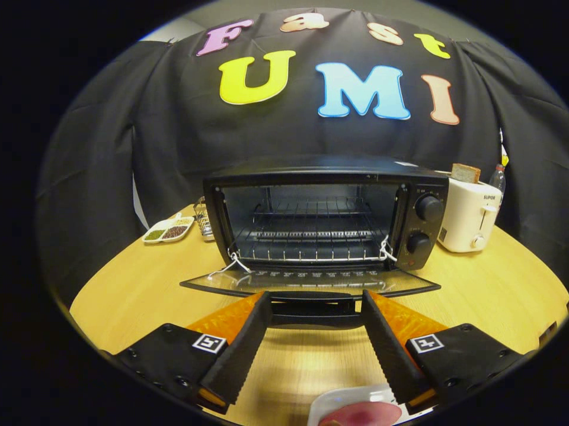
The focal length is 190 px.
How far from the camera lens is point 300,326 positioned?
0.128m

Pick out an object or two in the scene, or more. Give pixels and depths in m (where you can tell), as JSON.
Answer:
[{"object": "white toaster", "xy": [467, 216], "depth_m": 0.233}, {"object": "small divided dish", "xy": [168, 229], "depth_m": 0.470}, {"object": "bottle", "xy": [498, 176]}, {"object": "food", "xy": [365, 414]}, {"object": "wire holder", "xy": [204, 220]}, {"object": "wire rack", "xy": [309, 239]}]

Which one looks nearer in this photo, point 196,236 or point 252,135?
point 196,236

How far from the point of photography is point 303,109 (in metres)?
0.585

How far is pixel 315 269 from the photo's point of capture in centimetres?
25.7

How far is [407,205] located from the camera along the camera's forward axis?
0.195m

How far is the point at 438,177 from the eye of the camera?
17.3 cm

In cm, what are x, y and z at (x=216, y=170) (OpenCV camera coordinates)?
(-27.6, -19.3, 71.2)

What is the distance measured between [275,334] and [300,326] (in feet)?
0.286

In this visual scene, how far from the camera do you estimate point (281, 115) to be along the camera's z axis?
0.603 meters

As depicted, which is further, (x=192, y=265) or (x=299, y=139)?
(x=299, y=139)

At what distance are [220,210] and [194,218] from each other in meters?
0.369

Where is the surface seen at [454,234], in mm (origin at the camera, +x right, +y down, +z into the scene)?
(328, 48, 261)

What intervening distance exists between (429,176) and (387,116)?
55.9 cm

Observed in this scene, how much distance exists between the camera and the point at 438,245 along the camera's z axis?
29.7 cm

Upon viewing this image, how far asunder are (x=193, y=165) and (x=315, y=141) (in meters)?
0.501

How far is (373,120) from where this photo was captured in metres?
0.565

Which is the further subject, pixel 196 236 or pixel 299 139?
pixel 299 139
